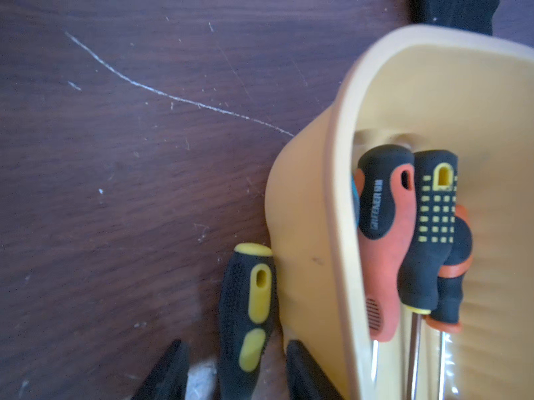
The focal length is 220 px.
- Would the gripper still be short of the screwdriver @ (384, 175) after advancing 2.9 cm in the direction it points? (yes/no)
- Yes.
- Looking at the wrist camera feed, what's the up/down separation between the screwdriver @ (384, 175) and the gripper's pointing line? Answer in a sentence.
- In the wrist view, the vertical jog that puts the tool tip in line with the screwdriver @ (384, 175) is 5 cm up.
- Looking at the image, does the screwdriver @ (384, 175) sit to the right of the end effector? (yes/no)
- Yes.
